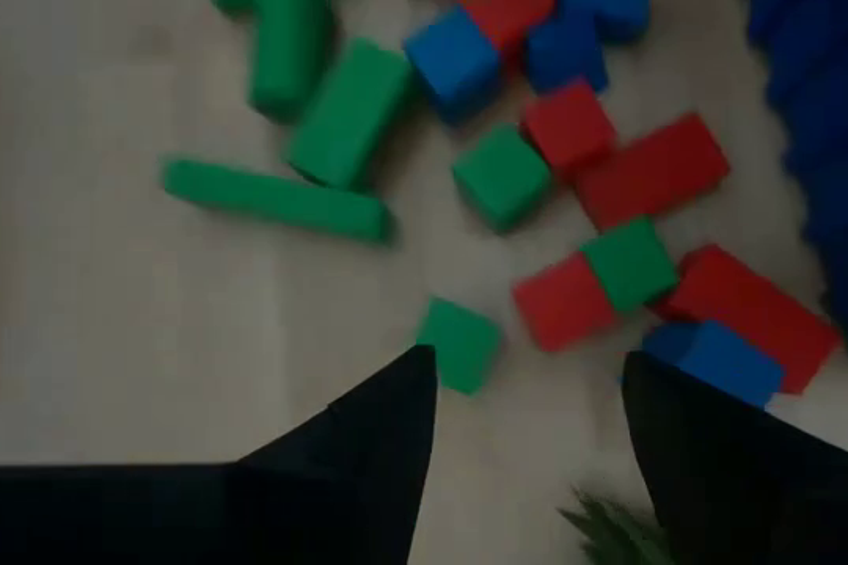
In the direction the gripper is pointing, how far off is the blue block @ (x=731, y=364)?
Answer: 54 millimetres from the fingertips.
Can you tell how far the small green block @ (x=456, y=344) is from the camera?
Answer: Its depth is about 198 millimetres.
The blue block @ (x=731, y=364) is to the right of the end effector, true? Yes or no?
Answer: Yes
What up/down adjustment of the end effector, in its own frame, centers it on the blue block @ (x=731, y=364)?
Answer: The TCP, moving up or down in the gripper frame to center on the blue block @ (x=731, y=364), needs to go 29 millimetres down.
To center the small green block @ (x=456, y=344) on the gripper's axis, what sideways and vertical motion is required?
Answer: Go 21 millimetres to the left and 36 millimetres down.
